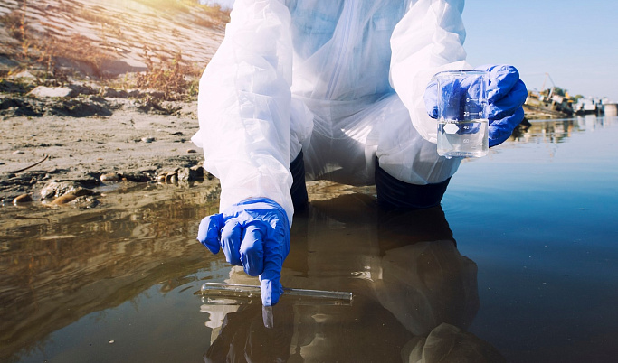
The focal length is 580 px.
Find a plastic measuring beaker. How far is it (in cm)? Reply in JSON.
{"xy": [462, 113], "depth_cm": 62.1}
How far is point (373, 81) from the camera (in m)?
0.871
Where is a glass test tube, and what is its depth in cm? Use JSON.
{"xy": [287, 292], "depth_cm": 60.7}
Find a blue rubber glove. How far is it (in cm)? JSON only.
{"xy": [251, 241], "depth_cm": 54.2}
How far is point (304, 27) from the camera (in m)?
0.838
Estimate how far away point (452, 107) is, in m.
0.622
